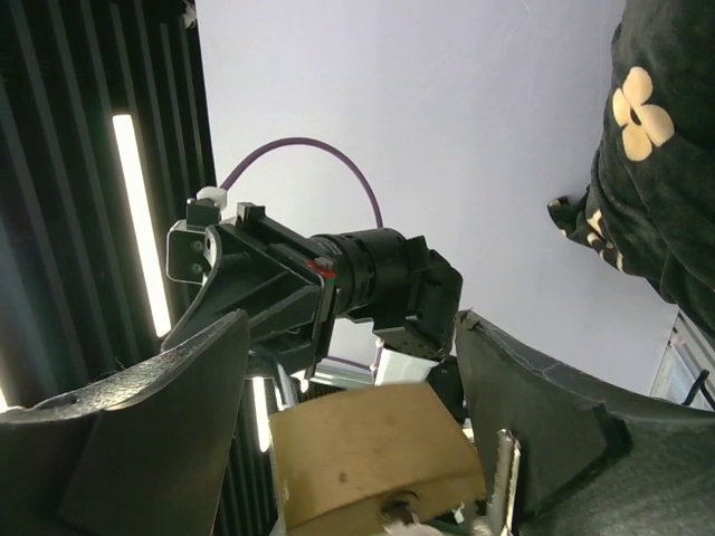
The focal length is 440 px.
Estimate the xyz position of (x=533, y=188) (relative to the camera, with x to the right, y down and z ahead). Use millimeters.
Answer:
(308, -142, 759)

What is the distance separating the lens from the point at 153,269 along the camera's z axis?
255.6cm

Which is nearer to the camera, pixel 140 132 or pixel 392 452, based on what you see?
pixel 392 452

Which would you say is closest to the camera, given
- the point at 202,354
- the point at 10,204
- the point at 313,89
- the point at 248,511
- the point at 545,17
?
the point at 202,354

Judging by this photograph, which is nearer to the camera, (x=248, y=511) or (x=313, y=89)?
(x=313, y=89)

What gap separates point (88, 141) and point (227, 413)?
2.315 metres

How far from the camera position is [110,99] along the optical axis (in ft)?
7.295

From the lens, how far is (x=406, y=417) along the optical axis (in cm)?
14.3

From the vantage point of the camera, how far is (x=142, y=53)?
88.45 inches

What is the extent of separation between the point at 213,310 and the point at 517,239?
2.292 ft

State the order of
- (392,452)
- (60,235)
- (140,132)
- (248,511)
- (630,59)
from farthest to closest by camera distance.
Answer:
1. (248,511)
2. (140,132)
3. (60,235)
4. (630,59)
5. (392,452)

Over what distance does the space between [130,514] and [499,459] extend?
3.16 inches

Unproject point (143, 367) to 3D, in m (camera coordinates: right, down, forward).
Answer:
(-0.046, 0.021, 0.094)

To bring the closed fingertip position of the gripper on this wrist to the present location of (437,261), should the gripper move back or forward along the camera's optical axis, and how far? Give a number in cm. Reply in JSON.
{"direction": "forward", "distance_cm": 21.3}

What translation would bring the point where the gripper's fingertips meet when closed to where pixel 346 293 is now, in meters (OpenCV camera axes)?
(-0.005, -0.001, 0.134)

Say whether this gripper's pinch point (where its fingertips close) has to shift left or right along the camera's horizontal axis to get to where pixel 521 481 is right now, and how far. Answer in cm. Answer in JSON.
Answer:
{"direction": "right", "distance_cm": 3.7}

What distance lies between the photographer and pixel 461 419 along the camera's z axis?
1.771 feet

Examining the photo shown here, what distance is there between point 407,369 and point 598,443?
1.262ft

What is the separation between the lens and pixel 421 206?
2.739 feet

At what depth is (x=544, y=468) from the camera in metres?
0.081

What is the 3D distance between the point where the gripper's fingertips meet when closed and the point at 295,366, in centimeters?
9.7

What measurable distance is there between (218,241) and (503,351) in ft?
0.635

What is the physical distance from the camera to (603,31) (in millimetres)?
640

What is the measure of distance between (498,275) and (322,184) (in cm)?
39.1

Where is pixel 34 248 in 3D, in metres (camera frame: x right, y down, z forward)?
(-1.377, -0.089, 1.840)

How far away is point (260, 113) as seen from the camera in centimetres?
86.0

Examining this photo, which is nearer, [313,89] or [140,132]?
[313,89]
